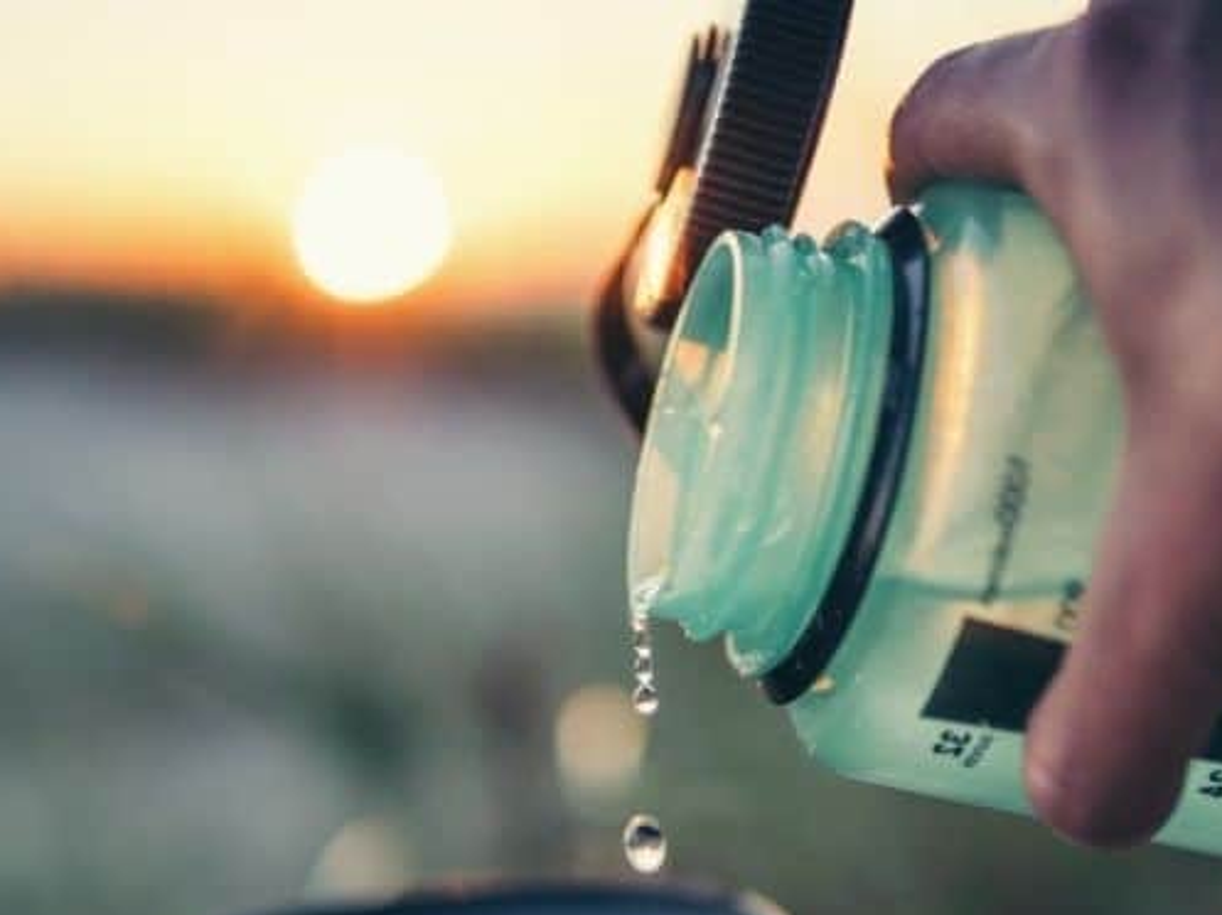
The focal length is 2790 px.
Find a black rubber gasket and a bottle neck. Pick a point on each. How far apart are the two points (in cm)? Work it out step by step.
Black rubber gasket: at (876, 471), depth ≈ 41.1 cm
Bottle neck: at (760, 436), depth ≈ 41.4 cm
Difference across the image ≈ 1.8 cm
Depth difference = 41.4 - 41.1 = 0.3 cm
Distance = √(difference across the image² + depth difference²) = √(1.8² + 0.3²) = 1.8 cm
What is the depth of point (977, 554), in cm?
40.7
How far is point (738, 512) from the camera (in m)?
0.417
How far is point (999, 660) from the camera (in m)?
0.415
